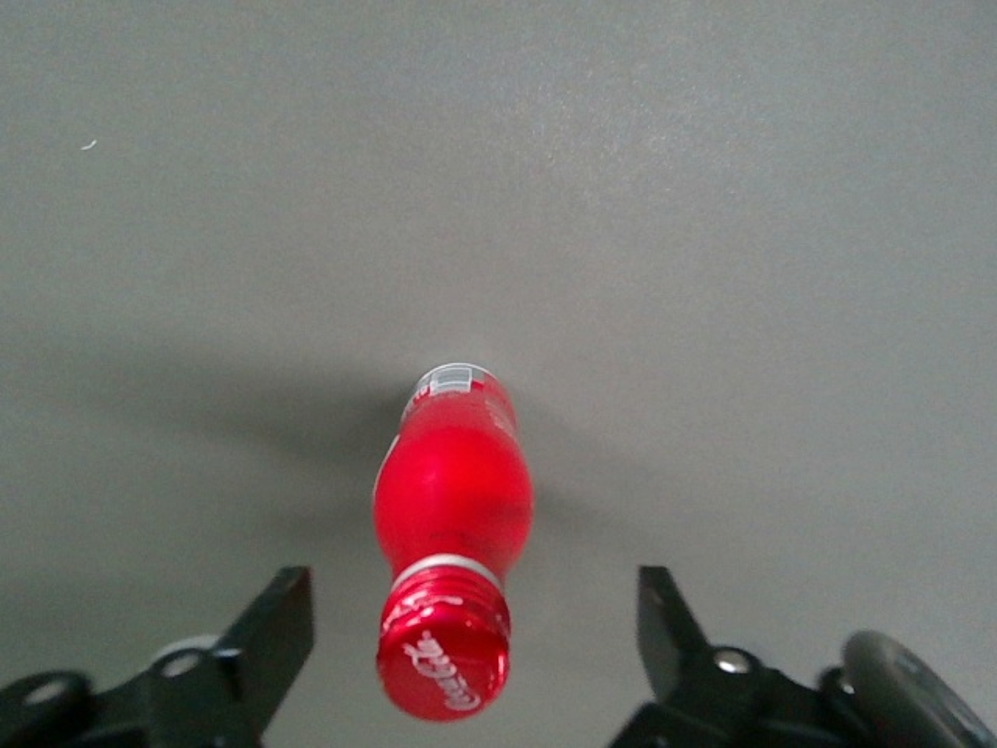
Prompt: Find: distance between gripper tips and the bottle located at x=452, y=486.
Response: approx. 25 millimeters

